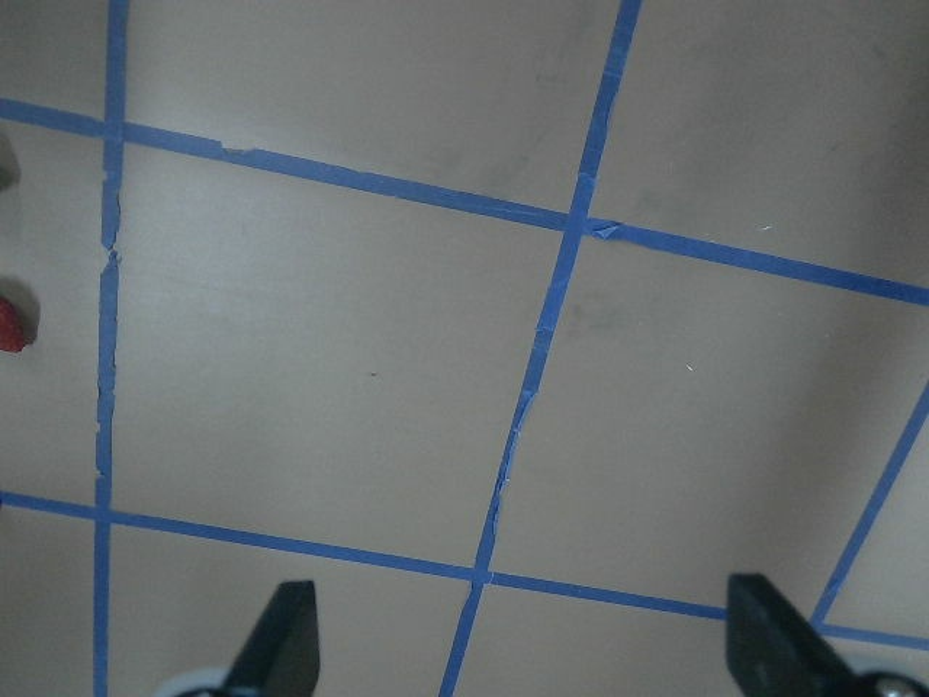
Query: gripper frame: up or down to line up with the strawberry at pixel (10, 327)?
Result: Up
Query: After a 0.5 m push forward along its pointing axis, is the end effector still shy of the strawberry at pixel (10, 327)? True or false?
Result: False
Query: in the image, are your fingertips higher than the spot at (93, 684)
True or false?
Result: True
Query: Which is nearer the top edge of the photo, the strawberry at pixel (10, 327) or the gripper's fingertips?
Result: The strawberry at pixel (10, 327)
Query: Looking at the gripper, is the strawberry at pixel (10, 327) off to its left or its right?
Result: left
